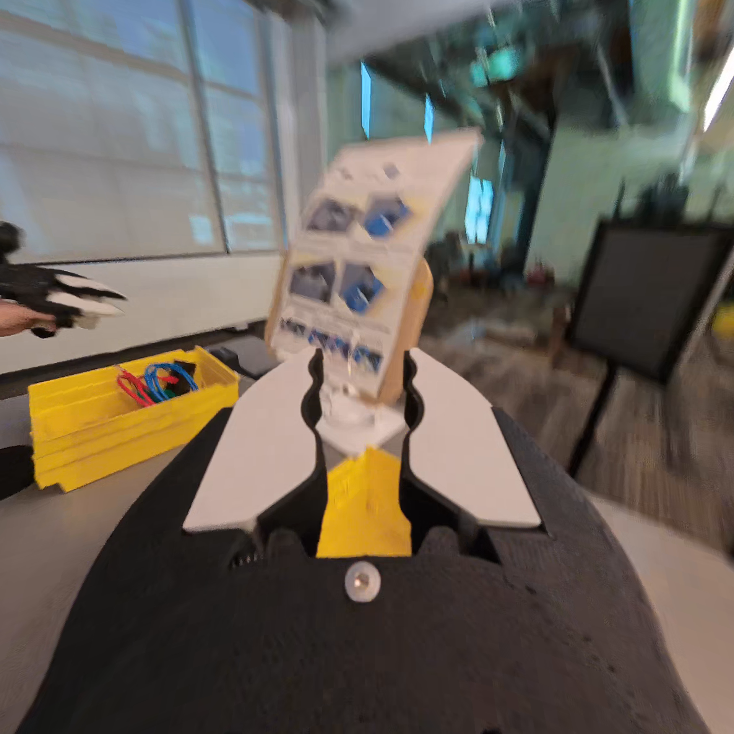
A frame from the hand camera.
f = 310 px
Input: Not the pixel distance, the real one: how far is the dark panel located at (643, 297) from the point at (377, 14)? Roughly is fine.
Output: Just about 11 ft.
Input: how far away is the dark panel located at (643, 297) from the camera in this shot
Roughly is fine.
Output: 2 ft.
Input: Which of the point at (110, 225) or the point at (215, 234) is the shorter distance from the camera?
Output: The point at (110, 225) sits closer.
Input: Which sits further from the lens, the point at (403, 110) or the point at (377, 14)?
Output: Probably the point at (403, 110).
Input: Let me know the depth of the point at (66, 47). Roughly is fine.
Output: 7 ft, roughly.
